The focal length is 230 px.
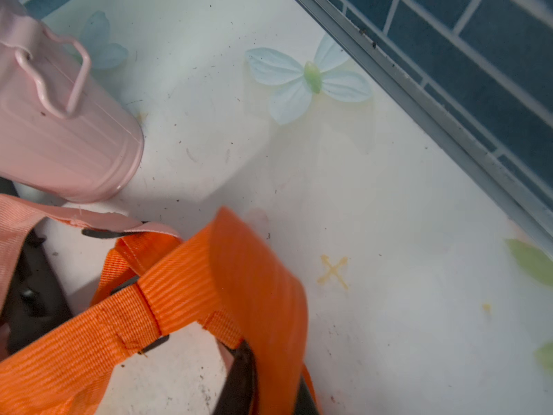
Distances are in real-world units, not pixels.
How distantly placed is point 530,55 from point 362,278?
192mm

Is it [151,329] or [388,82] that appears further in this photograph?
[388,82]

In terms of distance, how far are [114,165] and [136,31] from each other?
166mm

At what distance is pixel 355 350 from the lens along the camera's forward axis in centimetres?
15.6

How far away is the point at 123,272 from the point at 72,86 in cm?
11.0

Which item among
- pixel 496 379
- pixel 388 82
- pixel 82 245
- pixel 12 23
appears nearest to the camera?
pixel 12 23

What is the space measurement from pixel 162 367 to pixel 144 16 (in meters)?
0.325

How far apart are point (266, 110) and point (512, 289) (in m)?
0.214

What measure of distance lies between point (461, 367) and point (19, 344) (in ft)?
0.931

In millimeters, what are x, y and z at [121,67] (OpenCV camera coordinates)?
(-162, -135, 233)

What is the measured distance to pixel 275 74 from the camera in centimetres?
22.0

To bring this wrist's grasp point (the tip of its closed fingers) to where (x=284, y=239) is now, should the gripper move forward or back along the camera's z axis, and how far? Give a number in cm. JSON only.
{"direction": "forward", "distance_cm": 8.5}

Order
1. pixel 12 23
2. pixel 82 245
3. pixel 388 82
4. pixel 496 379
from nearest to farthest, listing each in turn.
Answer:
pixel 12 23, pixel 496 379, pixel 82 245, pixel 388 82

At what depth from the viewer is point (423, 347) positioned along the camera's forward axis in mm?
155

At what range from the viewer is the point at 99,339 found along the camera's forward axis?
0.123 m

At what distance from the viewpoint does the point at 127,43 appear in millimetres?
242

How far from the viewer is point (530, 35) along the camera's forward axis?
0.180 metres

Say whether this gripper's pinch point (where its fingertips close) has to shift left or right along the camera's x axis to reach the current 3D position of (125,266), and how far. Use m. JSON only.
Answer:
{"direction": "left", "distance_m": 0.094}

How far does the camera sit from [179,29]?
242 mm

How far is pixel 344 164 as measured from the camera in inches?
7.58

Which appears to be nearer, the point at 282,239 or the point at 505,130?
the point at 282,239

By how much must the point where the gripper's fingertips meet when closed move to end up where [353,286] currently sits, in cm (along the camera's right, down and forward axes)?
(6.0, -0.2, 7.3)

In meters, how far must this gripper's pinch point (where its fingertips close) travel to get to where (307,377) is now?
0.081

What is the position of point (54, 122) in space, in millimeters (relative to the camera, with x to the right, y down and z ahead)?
(-130, -46, 127)

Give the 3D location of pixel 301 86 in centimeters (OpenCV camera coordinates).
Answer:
(2.2, -10.1, 21.5)

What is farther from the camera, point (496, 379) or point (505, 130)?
point (505, 130)

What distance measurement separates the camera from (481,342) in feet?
0.510
